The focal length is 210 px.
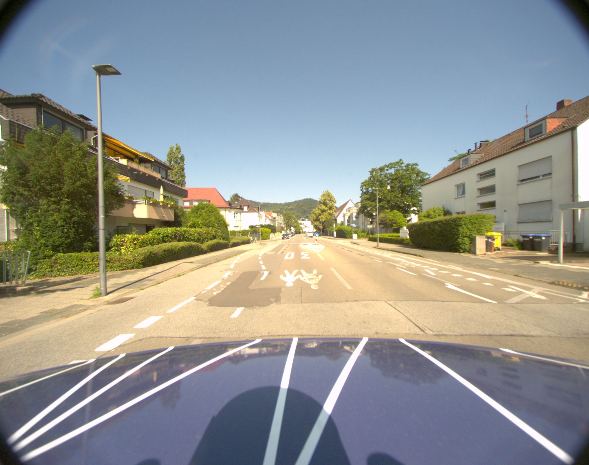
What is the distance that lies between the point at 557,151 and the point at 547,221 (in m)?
4.46

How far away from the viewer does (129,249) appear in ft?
33.3

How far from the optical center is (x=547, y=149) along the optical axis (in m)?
13.8

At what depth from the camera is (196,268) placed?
1012cm

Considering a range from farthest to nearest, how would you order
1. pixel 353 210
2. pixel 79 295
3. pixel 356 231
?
pixel 353 210 → pixel 356 231 → pixel 79 295

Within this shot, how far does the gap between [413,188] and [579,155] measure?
96.8 ft

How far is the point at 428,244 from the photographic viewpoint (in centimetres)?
1690

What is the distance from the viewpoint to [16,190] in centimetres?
818

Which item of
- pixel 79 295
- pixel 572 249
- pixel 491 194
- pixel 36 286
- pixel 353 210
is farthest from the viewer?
pixel 353 210

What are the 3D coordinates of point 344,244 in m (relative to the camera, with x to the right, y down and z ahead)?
(4.97, 0.97, 21.11)

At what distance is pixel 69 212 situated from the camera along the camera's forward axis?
866 centimetres

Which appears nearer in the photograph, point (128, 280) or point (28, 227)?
point (128, 280)

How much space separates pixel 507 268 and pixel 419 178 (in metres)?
37.7

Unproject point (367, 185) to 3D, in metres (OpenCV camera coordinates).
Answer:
(15.47, -10.66, 44.61)

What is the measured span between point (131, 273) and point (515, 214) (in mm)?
25198

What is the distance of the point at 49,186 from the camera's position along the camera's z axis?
26.4 ft

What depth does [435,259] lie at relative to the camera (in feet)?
33.6

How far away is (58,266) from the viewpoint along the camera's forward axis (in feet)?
28.7

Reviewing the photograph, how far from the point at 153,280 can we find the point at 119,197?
18.1 feet

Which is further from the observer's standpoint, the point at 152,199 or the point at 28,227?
the point at 152,199

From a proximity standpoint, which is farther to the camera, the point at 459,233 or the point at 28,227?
the point at 459,233

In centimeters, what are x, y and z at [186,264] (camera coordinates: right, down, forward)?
(-595, 160, 1129)

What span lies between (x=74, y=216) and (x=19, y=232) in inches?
82.2
